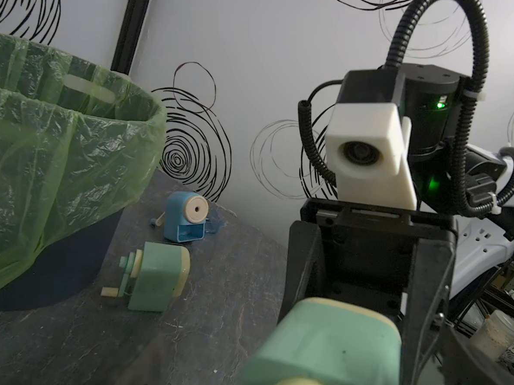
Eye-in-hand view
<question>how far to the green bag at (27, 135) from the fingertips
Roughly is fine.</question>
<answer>11 inches</answer>
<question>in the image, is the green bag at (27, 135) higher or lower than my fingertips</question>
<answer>higher</answer>
